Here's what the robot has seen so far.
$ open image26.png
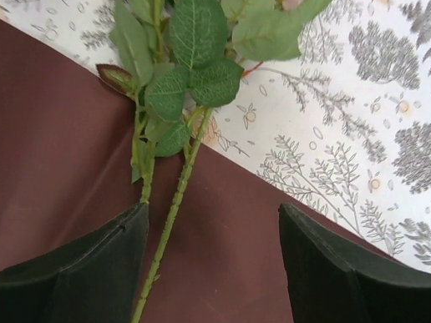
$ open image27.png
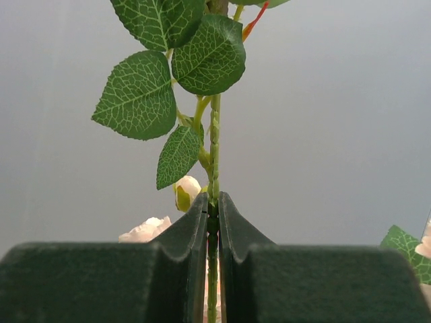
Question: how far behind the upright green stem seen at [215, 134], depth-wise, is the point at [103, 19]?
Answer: 41.4 centimetres

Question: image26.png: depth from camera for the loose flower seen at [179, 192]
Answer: 22.1 centimetres

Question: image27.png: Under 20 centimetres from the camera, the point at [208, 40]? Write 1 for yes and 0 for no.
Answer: 1

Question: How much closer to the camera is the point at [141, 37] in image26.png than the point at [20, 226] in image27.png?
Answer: 37.9 centimetres

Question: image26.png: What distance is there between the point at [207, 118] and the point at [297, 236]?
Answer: 14.5 centimetres

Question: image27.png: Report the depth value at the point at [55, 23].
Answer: 55.5 centimetres

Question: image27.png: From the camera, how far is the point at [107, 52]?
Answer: 54.9 centimetres

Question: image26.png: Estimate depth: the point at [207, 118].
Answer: 24.2 centimetres

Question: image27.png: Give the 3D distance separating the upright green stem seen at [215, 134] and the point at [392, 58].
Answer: 52.7 centimetres

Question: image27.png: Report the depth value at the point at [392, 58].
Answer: 49.3 centimetres

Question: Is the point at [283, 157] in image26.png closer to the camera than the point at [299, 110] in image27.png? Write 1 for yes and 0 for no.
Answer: 1

